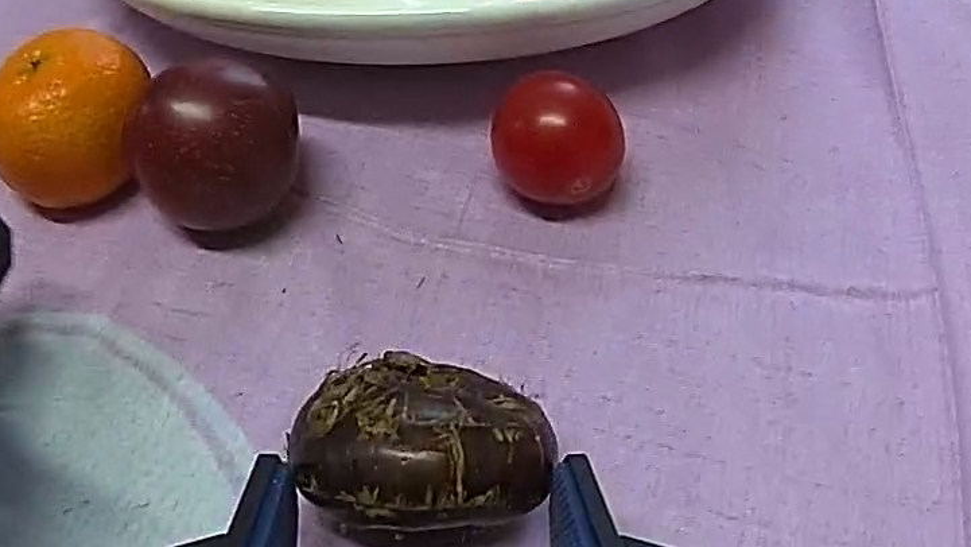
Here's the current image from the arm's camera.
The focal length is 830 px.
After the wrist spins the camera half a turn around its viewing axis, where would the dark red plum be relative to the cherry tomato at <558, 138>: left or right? right
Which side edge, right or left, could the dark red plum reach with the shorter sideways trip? left
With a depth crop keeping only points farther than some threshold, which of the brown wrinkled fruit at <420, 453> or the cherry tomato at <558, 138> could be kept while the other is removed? the cherry tomato
